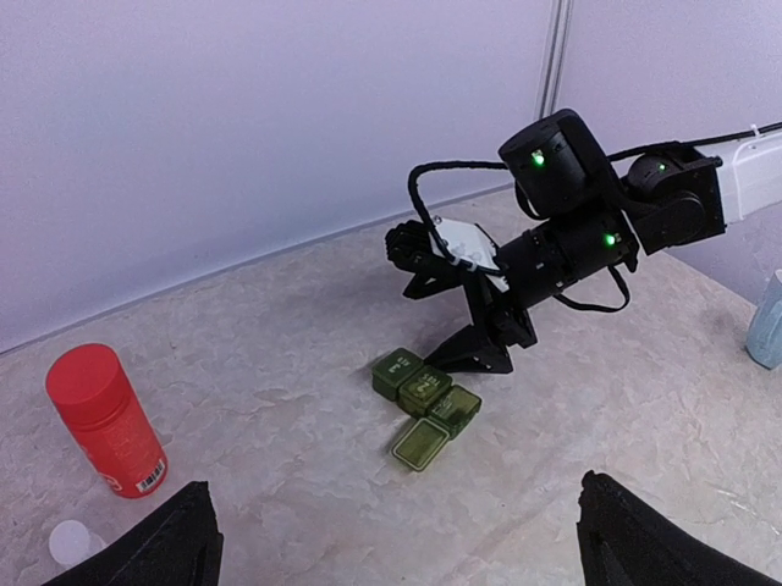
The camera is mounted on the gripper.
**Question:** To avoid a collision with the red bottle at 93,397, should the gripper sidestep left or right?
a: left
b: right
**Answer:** b

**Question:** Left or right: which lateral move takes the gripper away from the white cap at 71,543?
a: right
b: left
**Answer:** a

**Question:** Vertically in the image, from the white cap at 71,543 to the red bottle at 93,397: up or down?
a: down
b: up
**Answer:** b

